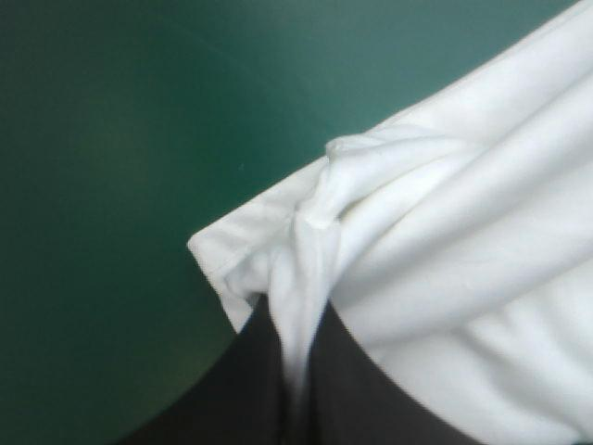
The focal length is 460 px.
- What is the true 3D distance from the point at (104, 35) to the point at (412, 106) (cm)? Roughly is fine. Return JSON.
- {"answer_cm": 15}
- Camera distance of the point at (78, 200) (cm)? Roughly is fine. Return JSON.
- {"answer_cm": 20}
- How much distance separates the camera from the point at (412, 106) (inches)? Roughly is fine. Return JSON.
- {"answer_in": 7}
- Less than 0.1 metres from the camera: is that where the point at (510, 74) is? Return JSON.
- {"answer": false}
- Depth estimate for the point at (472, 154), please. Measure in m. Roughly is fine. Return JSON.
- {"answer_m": 0.16}
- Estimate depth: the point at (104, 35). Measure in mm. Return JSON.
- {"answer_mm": 218}
